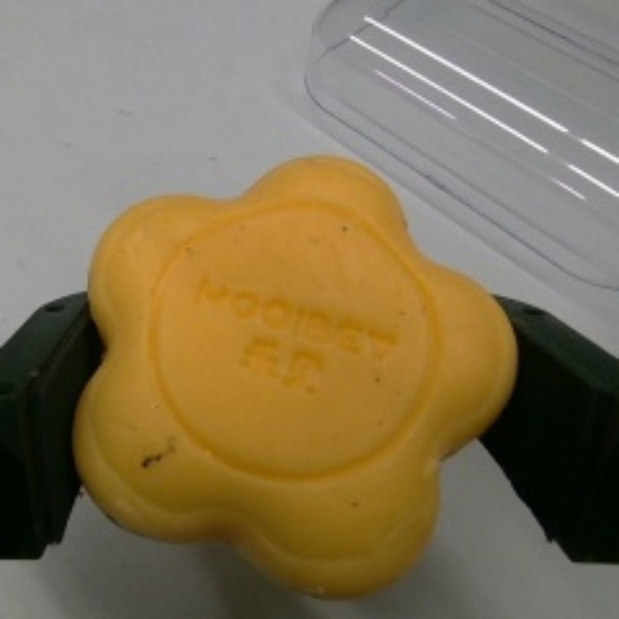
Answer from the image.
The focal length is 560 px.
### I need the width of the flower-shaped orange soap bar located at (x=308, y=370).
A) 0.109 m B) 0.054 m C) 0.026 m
B

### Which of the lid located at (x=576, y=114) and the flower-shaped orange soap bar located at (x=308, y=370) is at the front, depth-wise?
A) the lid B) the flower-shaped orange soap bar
B

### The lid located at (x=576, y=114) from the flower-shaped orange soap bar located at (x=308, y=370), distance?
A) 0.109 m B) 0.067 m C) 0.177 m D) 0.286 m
C

